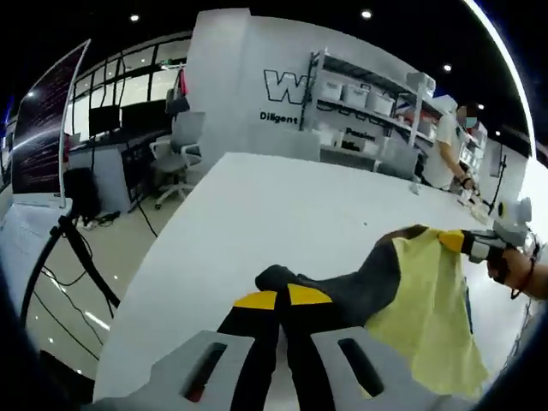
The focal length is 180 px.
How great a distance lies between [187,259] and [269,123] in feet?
7.979

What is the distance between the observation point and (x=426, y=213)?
1.915ft

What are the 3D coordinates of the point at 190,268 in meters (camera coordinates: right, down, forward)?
(-0.142, 0.102, 0.258)

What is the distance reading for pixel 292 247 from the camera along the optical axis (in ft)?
1.113

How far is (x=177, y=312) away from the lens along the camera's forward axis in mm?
186

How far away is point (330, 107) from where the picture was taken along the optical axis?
90.85 inches

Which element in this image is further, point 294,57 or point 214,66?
point 294,57

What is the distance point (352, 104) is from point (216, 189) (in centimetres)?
197.0

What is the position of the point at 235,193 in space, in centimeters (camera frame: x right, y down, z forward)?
(-12.2, -3.5, 51.3)

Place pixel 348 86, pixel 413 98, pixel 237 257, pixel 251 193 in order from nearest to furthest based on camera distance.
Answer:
pixel 237 257, pixel 251 193, pixel 348 86, pixel 413 98

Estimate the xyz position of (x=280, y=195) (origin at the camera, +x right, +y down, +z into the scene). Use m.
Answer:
(0.006, -0.028, 0.533)

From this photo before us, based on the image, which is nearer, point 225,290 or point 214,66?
point 225,290

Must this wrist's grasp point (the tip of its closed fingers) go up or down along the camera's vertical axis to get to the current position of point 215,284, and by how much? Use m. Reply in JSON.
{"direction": "down", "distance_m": 0.068}

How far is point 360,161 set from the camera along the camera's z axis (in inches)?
89.30

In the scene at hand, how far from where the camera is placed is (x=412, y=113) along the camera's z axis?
1.965 metres

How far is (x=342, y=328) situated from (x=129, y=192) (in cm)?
202.7

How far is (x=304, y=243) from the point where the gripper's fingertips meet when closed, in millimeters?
239

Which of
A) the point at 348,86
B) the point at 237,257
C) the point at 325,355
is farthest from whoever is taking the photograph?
the point at 348,86

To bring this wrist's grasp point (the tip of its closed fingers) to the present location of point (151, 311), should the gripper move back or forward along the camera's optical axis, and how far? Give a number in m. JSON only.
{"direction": "forward", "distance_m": 0.048}

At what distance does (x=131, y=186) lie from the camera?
4.576ft

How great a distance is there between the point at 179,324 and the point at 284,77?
106.66 inches

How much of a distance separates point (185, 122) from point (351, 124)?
2.317 meters

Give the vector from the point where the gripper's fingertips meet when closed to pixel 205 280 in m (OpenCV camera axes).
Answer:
(-0.108, 0.064, 0.121)

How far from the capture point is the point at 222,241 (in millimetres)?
329

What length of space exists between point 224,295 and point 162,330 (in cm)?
10.8

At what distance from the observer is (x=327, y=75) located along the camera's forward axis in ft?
6.783

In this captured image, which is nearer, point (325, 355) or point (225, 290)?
point (325, 355)
